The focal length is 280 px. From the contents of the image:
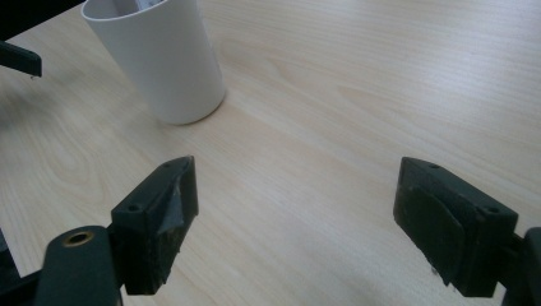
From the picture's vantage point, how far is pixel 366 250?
0.506 ft

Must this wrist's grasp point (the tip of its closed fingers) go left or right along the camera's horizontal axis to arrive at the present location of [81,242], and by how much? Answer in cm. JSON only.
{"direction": "left", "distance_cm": 5.0}

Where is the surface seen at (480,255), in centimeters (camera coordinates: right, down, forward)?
(5.0, 2.5, 6.6)

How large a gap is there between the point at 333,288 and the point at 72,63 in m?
0.403

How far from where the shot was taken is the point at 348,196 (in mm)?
176

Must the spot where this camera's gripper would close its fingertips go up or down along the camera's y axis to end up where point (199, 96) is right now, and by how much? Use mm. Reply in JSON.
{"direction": "up", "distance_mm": 53}

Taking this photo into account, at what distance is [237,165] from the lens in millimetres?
207

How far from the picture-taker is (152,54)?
18.8 centimetres

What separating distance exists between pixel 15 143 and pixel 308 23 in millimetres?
326

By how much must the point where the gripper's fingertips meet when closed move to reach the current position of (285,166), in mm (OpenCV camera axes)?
(2, 3, 86)

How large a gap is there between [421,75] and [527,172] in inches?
4.09

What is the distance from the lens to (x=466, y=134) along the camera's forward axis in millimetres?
189

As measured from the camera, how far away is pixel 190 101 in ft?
0.743

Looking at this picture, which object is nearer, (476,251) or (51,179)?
(476,251)

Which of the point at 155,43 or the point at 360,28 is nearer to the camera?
the point at 155,43

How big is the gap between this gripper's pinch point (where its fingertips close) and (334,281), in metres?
0.076

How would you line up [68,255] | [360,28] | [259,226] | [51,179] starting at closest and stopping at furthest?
1. [68,255]
2. [259,226]
3. [51,179]
4. [360,28]

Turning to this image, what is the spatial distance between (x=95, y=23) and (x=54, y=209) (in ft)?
0.469

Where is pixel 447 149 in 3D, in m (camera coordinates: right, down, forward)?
(0.118, -0.002, 0.184)

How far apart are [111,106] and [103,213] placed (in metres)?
0.127

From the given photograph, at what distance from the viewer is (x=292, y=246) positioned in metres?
0.163

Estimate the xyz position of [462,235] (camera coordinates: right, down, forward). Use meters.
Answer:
(0.048, 0.021, 0.068)

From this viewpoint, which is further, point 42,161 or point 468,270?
point 42,161

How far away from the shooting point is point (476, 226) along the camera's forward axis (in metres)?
0.065

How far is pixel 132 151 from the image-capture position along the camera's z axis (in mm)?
236

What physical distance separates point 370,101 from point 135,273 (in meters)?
0.205

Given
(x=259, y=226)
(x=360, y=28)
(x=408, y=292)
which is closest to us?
(x=408, y=292)
